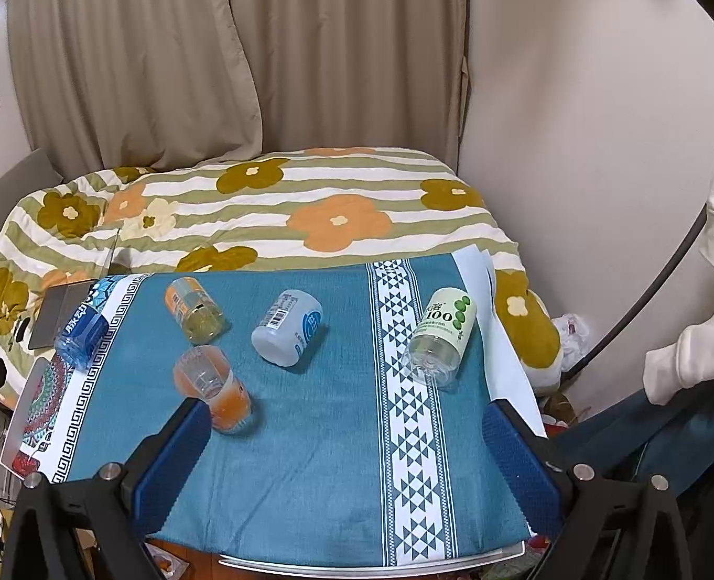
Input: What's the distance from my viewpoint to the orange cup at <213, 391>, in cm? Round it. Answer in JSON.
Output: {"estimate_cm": 26}
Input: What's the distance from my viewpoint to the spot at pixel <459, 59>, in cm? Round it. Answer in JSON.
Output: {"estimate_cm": 114}
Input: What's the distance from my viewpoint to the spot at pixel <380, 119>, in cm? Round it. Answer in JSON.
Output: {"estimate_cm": 139}
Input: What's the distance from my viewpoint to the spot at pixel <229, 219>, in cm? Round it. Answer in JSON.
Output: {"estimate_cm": 93}
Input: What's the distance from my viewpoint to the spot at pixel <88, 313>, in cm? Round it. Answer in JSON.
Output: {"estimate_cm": 35}
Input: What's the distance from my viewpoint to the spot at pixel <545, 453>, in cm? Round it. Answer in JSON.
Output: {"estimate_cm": 7}
